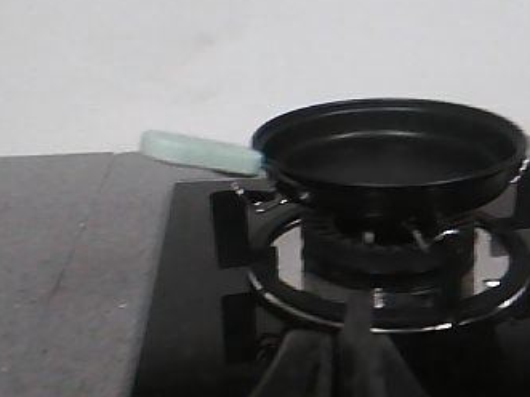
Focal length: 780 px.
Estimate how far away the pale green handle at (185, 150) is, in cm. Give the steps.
Physical size ≈ 6.3 cm
Edge pixels: (141, 143), (262, 163)
Size in pixels = √((262 - 141)² + (163 - 143)²) = 123 px
Distance from the camera = focal length × physical size / size in pixels = 780 × 6.3 / 123 = 40.0 cm
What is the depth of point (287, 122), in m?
0.513
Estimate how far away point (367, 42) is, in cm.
72.0
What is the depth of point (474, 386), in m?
0.384
